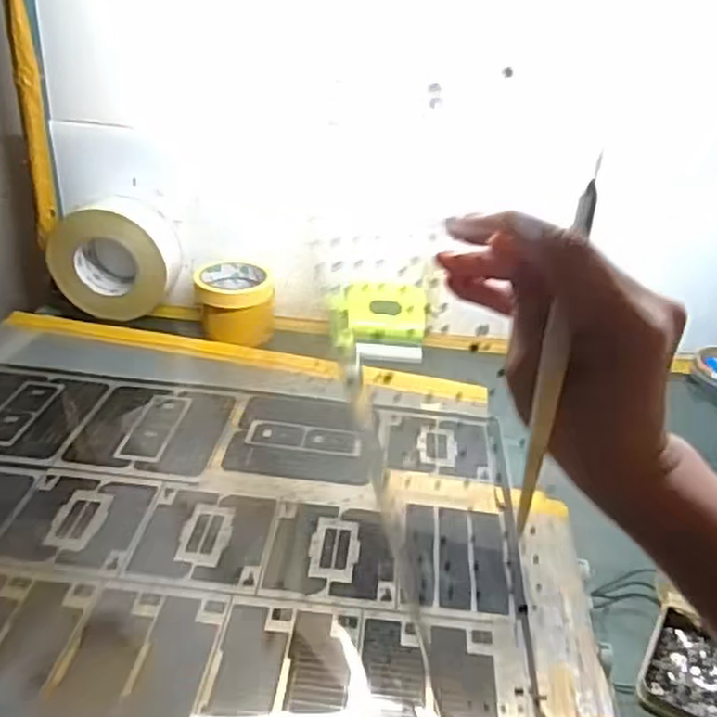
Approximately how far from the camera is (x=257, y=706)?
464mm

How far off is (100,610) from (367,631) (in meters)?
0.193

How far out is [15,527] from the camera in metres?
0.587

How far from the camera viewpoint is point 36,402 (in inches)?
29.42

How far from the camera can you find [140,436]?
0.698 meters

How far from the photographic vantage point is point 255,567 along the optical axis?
56.5cm

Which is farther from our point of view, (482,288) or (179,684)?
(179,684)

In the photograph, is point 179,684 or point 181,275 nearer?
point 179,684

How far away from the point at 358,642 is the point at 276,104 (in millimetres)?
826

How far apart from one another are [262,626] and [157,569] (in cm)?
10.0

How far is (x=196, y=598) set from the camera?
0.537 meters

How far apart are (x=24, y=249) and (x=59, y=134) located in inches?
8.27

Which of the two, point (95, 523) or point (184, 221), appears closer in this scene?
point (95, 523)

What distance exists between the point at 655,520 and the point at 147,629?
0.372 m

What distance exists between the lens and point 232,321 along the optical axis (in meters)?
0.880

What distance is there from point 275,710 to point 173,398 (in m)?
0.377

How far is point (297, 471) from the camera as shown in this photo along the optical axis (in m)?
0.659

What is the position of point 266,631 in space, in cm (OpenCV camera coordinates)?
(-6.5, 19.3, 51.2)

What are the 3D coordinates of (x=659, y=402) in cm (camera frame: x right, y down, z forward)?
(11.6, 1.7, 27.4)

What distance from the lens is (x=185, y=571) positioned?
559 millimetres

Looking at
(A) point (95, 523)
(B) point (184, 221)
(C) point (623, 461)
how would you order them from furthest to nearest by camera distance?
(B) point (184, 221) → (A) point (95, 523) → (C) point (623, 461)

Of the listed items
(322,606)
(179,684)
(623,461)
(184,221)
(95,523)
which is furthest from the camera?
(184,221)

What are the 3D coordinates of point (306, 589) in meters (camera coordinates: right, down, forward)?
(-0.039, 0.175, 0.548)
